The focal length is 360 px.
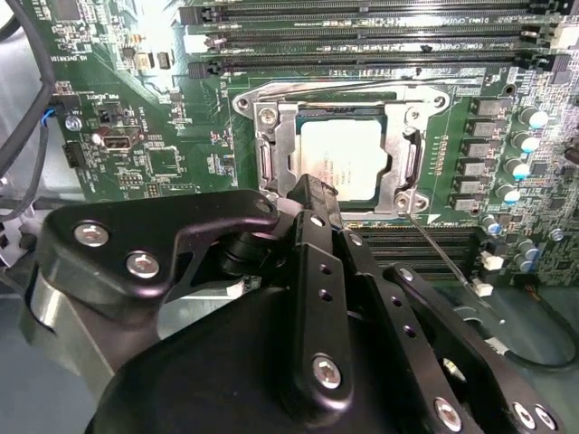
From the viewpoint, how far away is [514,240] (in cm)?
21.2

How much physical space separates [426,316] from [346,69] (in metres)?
0.115

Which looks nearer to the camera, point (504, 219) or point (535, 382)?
point (535, 382)

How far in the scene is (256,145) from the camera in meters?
0.181

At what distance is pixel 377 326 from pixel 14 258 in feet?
0.820

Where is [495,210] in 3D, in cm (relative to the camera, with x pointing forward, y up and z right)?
(20.3, 0.3, 11.8)

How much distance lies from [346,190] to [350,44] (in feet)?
0.230

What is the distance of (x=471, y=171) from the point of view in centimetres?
18.3

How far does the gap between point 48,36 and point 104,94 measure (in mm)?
32

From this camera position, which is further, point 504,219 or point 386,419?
point 504,219

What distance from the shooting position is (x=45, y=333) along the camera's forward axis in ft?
0.242

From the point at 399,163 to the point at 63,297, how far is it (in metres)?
0.155

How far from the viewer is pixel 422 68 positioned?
16.4 cm

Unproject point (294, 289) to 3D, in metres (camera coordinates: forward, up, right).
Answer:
(0.084, -0.017, 0.001)

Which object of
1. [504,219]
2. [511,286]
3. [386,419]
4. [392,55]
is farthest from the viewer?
[511,286]

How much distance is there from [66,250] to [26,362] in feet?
0.605

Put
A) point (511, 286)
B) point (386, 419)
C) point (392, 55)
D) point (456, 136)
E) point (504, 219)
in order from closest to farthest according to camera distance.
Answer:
point (386, 419)
point (392, 55)
point (456, 136)
point (504, 219)
point (511, 286)

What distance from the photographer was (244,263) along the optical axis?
0.109 meters

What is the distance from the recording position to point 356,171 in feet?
0.605

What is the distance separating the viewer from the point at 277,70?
166mm

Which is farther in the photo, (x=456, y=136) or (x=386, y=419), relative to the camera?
(x=456, y=136)

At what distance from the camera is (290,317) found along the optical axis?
0.247 ft

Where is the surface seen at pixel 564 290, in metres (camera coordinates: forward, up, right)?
(0.229, -0.049, 0.179)
